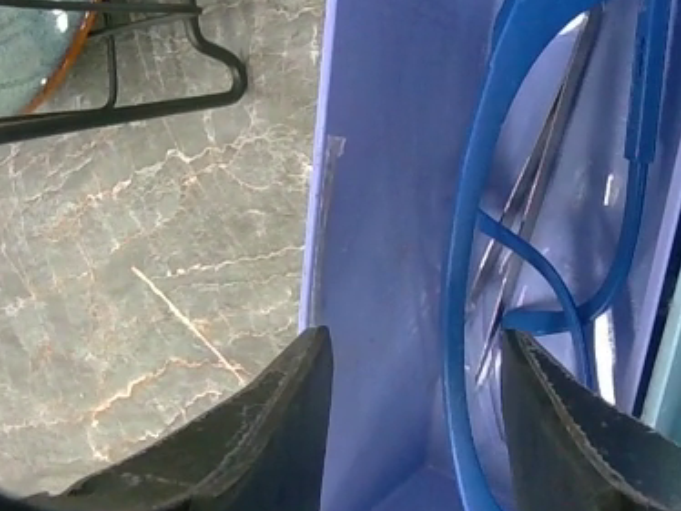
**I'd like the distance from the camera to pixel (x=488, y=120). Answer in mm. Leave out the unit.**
135

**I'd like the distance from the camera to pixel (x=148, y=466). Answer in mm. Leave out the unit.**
83

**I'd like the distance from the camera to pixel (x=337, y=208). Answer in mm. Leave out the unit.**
151

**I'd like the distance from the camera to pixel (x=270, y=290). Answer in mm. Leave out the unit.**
262

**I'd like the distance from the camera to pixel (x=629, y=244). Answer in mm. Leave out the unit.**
175

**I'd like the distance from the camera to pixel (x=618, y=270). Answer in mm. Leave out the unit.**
179

